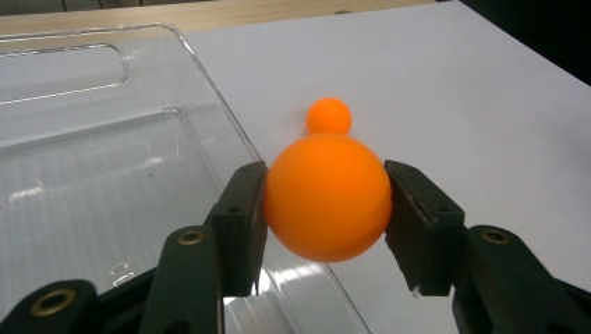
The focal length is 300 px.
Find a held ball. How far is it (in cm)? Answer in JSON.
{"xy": [328, 199], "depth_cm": 7.2}
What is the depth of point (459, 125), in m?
0.330
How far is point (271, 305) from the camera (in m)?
0.181
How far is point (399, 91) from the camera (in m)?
0.345
